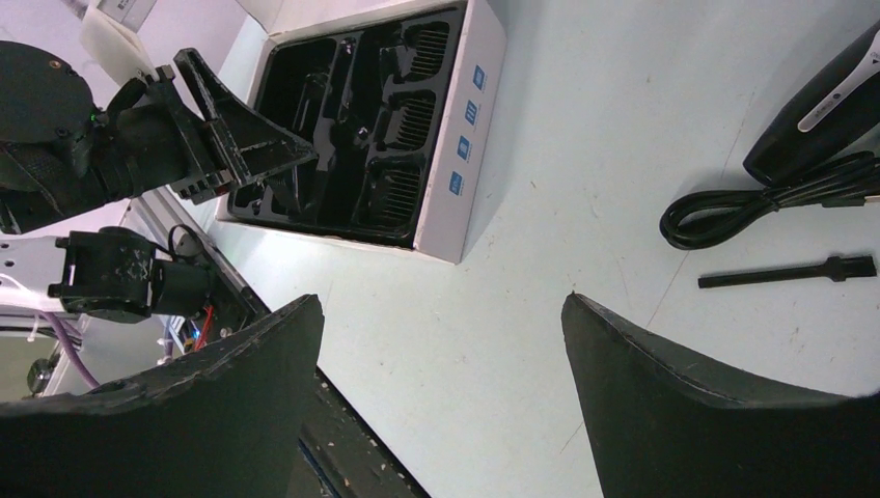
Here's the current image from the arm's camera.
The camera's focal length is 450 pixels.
[request] What's the along-axis gap between the gripper tips and the box seen at column 444, row 228?
[1] 15 centimetres
[2] 9 centimetres
[3] 27 centimetres
[4] 46 centimetres
[reply] [1] 15 centimetres
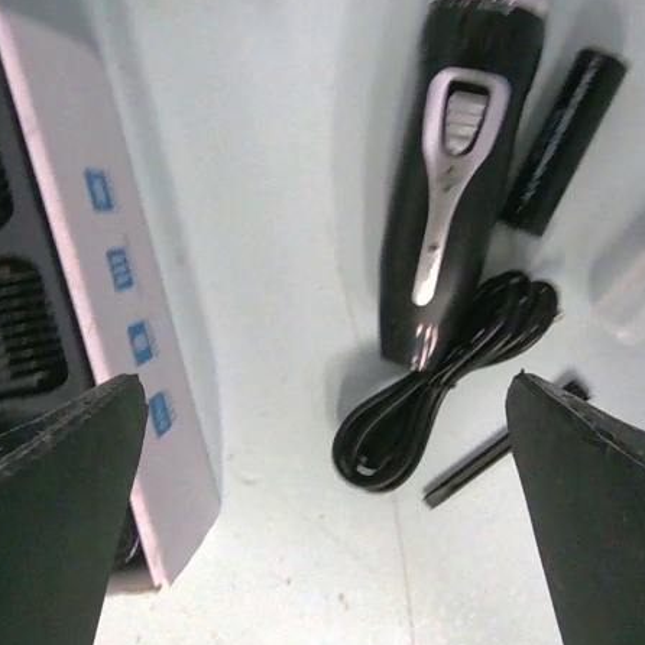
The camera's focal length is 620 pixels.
[request] What's the along-axis gap between the gripper tips and the silver-and-black clipper seen at column 482, row 41?
[1] 7 centimetres
[2] 11 centimetres
[reply] [2] 11 centimetres
